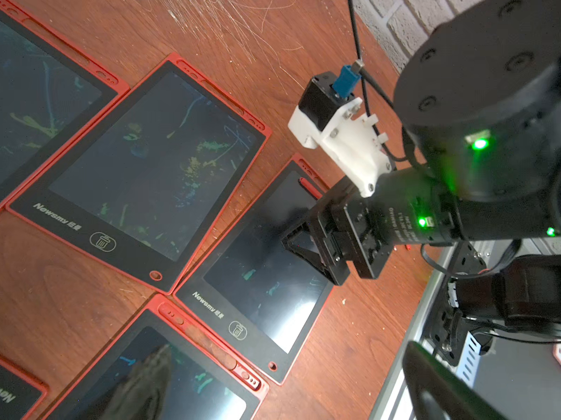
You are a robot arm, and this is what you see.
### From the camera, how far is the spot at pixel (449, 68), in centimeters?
9.8 cm

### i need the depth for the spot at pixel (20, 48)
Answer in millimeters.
233 mm

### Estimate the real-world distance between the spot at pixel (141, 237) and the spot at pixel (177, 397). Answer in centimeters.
13.7 cm

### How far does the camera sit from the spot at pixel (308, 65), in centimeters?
37.4 cm

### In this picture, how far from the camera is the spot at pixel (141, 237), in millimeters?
229 mm

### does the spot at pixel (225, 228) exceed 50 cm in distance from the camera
no

